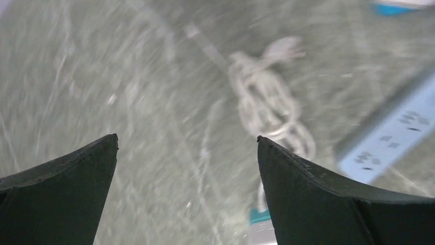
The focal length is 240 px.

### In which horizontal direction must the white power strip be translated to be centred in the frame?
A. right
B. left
B

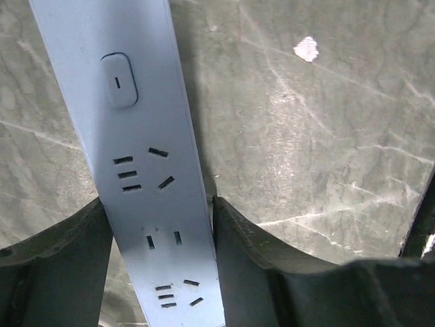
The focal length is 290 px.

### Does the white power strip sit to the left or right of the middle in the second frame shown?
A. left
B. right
A

